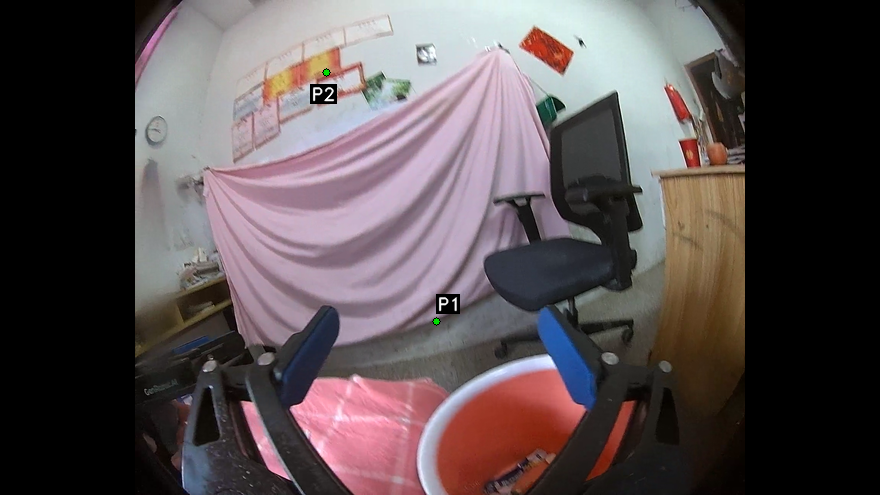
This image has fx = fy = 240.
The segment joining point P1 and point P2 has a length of 59 in.
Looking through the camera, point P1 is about 44 in away.
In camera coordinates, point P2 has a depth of 37 in.
